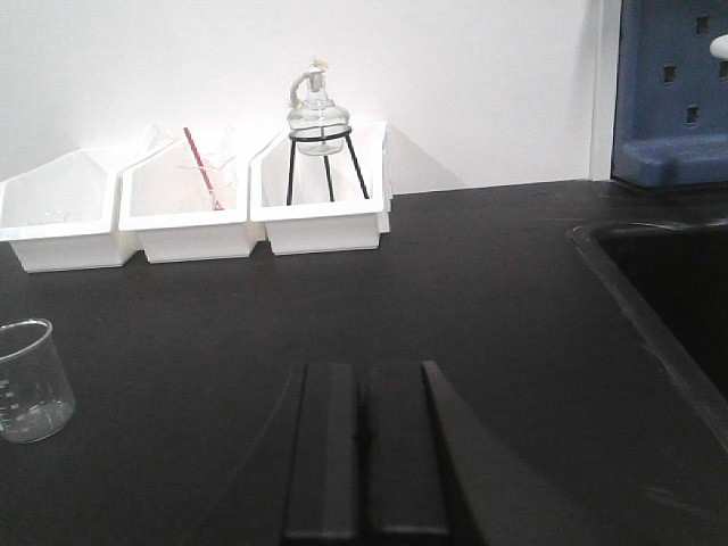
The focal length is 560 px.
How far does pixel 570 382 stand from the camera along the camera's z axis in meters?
0.422

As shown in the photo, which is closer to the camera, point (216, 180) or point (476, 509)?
point (476, 509)

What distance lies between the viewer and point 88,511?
349 mm

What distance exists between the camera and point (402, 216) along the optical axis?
78.2cm

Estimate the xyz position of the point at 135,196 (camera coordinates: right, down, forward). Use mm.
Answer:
(-278, -73, 691)

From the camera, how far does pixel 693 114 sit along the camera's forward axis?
796mm

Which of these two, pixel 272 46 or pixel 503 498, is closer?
pixel 503 498

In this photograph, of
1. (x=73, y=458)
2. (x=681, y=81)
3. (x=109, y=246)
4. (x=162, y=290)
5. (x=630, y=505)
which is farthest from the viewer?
(x=681, y=81)

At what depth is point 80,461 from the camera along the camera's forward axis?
1.284ft

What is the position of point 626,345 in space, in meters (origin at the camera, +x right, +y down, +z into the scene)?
(0.211, 0.072, 0.460)

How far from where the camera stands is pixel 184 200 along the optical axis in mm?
783

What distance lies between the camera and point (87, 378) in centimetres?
48.0

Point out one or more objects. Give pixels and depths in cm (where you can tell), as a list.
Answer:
- beaker (29,381)
- sink (671,286): 61.6 cm

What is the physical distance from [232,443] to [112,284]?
1.084 feet

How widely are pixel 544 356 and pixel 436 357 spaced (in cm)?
8.6

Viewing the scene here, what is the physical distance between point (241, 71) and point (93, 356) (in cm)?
47.1

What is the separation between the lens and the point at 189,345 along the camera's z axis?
516mm

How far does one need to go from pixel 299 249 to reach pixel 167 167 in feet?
0.787
